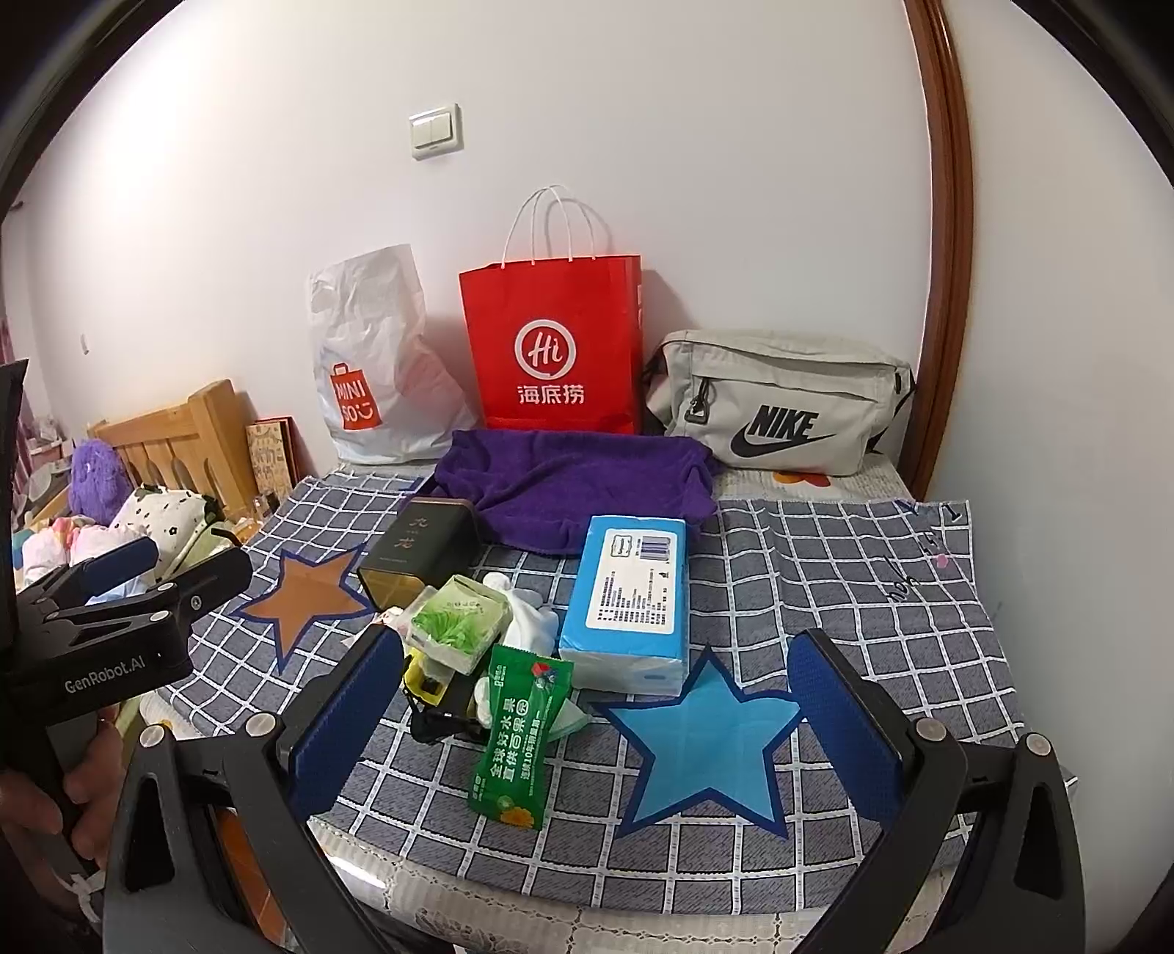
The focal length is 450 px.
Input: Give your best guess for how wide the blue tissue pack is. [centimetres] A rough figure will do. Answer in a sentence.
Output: To fit around the blue tissue pack, the fingers should spread 9 centimetres.
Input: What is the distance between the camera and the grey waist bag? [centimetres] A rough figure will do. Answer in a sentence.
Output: The camera sees the grey waist bag at a depth of 55 centimetres.
